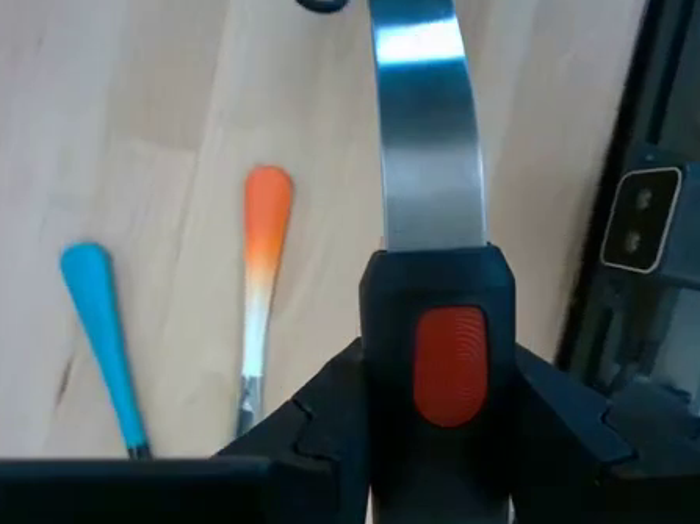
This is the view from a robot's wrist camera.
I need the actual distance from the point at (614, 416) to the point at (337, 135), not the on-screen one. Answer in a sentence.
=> A straight line from the point at (614, 416) to the point at (337, 135) would be 0.201m long.
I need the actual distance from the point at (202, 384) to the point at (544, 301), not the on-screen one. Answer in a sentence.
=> A straight line from the point at (202, 384) to the point at (544, 301) would be 0.176m long.
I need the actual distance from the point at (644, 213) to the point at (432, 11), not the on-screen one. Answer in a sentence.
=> A straight line from the point at (644, 213) to the point at (432, 11) would be 0.162m long.
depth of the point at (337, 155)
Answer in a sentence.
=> Along the camera's viewing axis, the point at (337, 155) is 0.247m out.
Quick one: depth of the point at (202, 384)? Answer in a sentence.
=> The depth of the point at (202, 384) is 0.258m.
